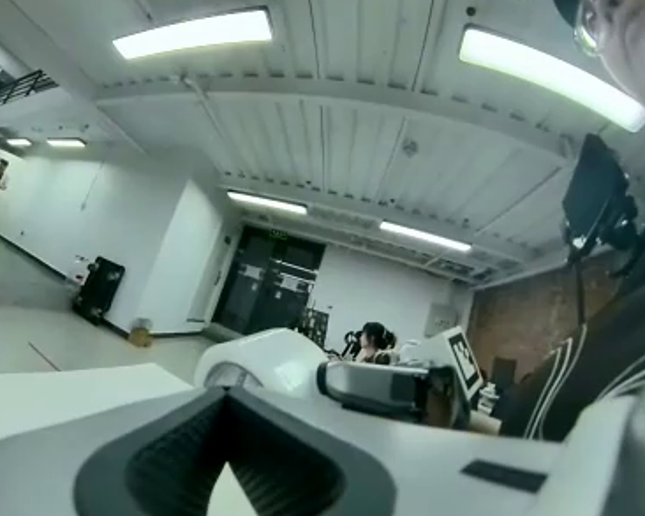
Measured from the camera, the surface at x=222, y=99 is 2.1 m away.
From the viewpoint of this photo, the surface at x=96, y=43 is 1.3 m away.
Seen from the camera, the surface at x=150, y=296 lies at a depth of 2.6 m.
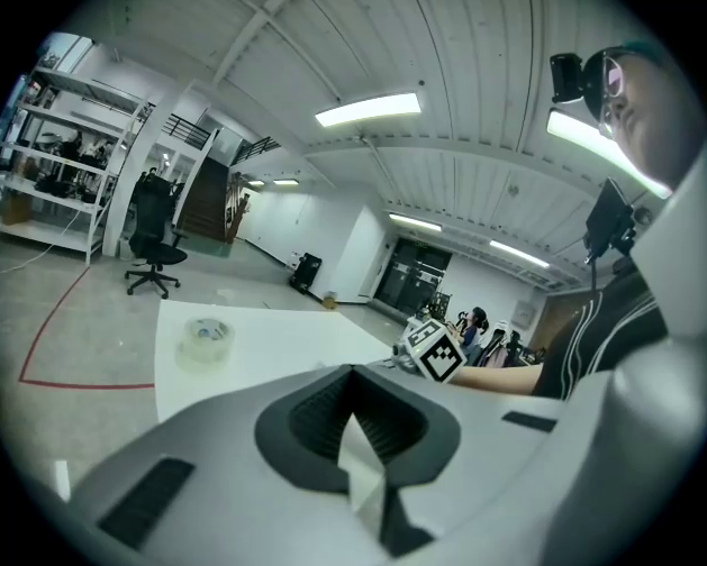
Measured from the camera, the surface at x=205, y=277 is 2.0 m away.
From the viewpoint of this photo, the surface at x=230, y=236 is 3.6 m away.
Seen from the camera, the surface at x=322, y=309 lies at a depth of 2.9 m.
